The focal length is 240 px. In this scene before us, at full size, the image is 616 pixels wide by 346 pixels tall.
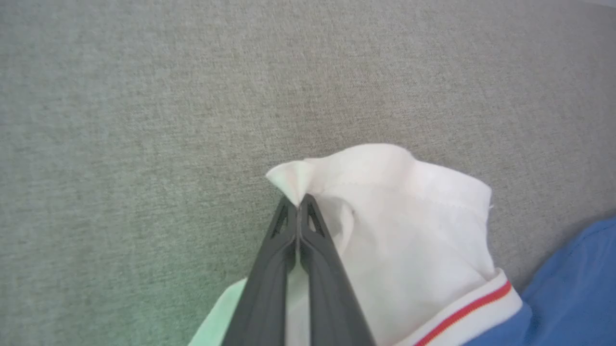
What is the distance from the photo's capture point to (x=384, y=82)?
139 millimetres

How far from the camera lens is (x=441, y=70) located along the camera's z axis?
15.5 cm

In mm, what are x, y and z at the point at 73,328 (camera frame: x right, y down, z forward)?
(-85, 53, 80)

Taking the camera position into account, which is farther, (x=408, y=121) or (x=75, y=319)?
(x=408, y=121)

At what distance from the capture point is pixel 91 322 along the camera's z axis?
0.08 m

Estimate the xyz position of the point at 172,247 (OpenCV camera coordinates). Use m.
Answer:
(-0.054, 0.026, 0.093)

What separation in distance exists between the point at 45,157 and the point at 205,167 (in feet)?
0.20

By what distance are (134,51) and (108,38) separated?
0.046 ft

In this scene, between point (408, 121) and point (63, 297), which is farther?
point (408, 121)

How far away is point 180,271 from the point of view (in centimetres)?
9.2

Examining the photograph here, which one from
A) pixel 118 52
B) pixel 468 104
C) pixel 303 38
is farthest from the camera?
pixel 468 104

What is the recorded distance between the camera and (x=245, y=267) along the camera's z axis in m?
0.10

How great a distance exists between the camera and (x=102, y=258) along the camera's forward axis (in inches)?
3.41

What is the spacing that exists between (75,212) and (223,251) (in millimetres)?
58

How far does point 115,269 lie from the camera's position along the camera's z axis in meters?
0.09

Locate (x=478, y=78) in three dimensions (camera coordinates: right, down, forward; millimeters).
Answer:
(121, -74, 163)

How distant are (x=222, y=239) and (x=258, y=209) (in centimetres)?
1.9

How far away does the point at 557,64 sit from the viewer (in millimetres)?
201

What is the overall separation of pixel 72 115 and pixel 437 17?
0.23 metres

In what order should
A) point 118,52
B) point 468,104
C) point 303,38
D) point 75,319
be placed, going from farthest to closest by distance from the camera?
1. point 468,104
2. point 303,38
3. point 118,52
4. point 75,319

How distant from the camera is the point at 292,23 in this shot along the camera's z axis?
13.3cm

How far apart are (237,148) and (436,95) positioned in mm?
127

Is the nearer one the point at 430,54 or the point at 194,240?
the point at 194,240
